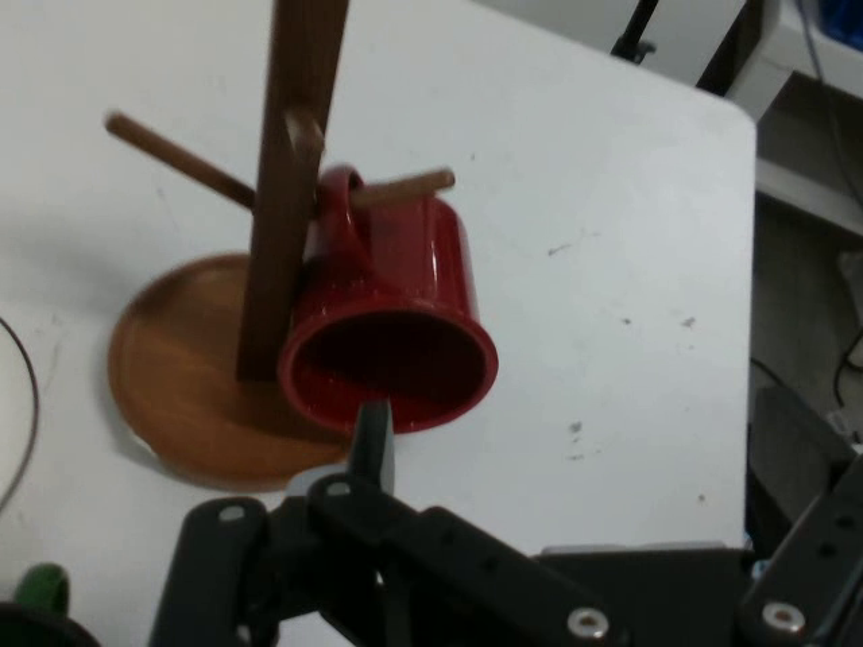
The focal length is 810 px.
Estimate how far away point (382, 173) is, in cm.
57.3
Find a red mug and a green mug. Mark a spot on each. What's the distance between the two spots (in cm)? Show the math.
Red mug: pixel (405, 324), depth ≈ 42.9 cm
Green mug: pixel (45, 589), depth ≈ 30.8 cm
Difference across the image ≈ 16.4 cm
Depth difference = 42.9 − 30.8 = 12.1 cm
Total distance = √(difference across the image² + depth difference²) = √(16.4² + 12.1²) = 20.4 cm
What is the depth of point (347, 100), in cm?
60.9
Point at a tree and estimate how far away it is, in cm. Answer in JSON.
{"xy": [291, 188], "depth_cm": 31.8}
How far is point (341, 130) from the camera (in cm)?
58.9
